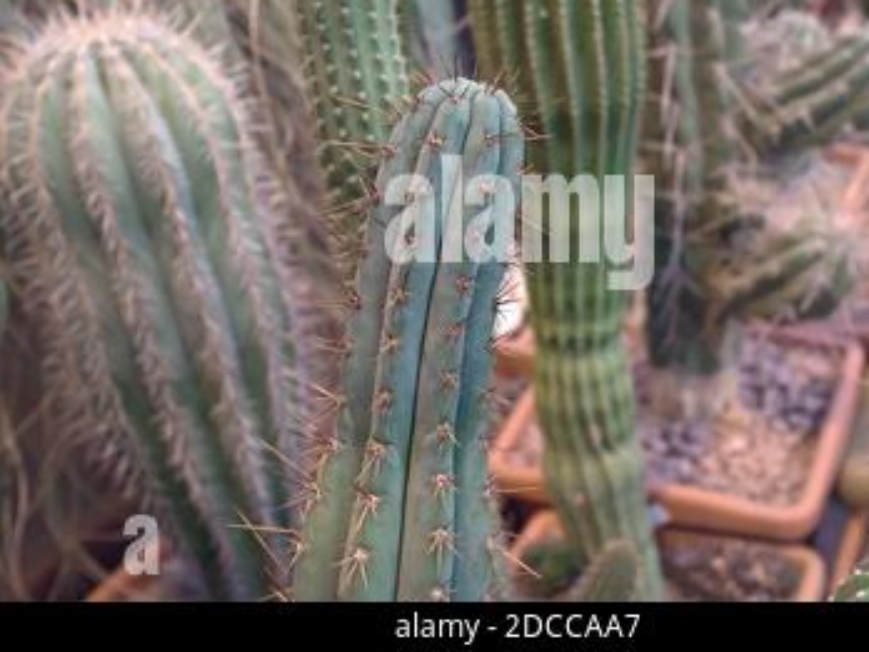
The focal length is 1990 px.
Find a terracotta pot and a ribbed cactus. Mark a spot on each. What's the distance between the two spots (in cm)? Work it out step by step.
Terracotta pot: pixel (705, 500), depth ~ 111.6 cm
Ribbed cactus: pixel (158, 278), depth ~ 95.1 cm
Difference in the image plane ~ 30.5 cm
Depth difference = 111.6 - 95.1 = 16.5 cm
Distance = sqrt(difference in the image plane**2 + depth difference**2) = sqrt(30.5**2 + 16.5**2) = 34.7 cm
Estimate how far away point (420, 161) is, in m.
0.719
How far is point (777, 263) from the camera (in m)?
1.100
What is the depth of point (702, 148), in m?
1.111
